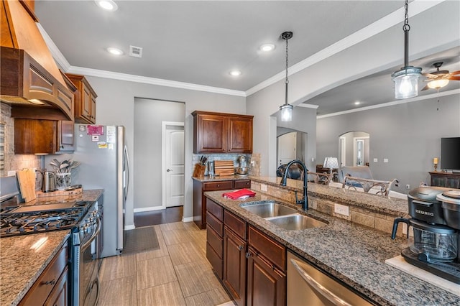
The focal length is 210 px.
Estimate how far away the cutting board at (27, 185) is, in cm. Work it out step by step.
Endpoints: (23, 168), (30, 201)
Actual span: about 35.3 cm
Apparent span = sqrt((30 - 23)^2 + (201 - 168)^2) = 34 px
Depth = focal length * actual span / apparent span = 210 * 35.3 / 34 = 218.0 cm
